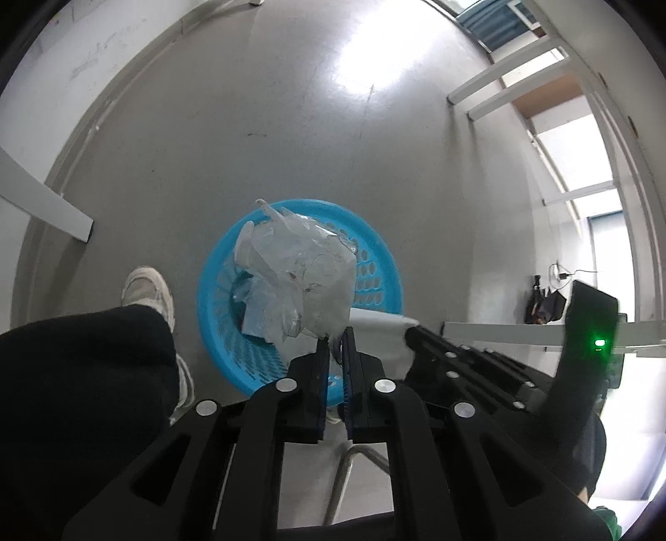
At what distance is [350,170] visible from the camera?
665 mm

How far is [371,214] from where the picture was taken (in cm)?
68.0

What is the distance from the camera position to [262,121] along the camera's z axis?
0.564 m

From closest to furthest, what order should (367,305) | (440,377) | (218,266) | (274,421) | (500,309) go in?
1. (274,421)
2. (440,377)
3. (218,266)
4. (367,305)
5. (500,309)

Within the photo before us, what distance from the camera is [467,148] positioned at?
958 mm

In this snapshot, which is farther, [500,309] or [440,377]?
[500,309]

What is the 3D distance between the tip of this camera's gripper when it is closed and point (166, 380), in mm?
280

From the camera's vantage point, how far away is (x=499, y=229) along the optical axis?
3.260 ft

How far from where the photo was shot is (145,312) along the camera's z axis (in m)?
0.286

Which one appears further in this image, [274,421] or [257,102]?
[257,102]

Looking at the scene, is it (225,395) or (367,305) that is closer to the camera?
(367,305)

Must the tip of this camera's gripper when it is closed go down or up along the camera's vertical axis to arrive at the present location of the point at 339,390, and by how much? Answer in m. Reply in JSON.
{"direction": "down", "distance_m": 0.124}

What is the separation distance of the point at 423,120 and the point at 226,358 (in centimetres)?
102.9

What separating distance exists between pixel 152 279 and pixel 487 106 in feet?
4.883

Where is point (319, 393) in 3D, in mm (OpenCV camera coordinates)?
(-6, 38, 78)

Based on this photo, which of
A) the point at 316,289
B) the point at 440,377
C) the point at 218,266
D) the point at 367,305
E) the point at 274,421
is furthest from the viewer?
the point at 367,305

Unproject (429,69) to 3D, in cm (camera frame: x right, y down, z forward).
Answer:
(49.0, -108.5, 95.3)

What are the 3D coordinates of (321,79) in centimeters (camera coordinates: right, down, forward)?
(-4.8, -64.2, 65.5)

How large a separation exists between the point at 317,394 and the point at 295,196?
568 mm

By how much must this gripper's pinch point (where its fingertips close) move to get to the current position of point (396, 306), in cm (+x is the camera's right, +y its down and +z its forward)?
(9.0, 0.9, 24.2)

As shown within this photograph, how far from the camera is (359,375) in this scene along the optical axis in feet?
0.286

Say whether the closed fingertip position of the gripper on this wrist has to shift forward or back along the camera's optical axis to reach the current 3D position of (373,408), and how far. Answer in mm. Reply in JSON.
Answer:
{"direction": "back", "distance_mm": 59}

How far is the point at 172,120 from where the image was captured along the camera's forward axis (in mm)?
456

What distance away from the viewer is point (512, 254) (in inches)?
40.81

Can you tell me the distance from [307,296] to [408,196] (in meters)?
0.721

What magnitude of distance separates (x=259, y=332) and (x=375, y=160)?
22.67 inches

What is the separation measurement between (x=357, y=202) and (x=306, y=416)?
645mm
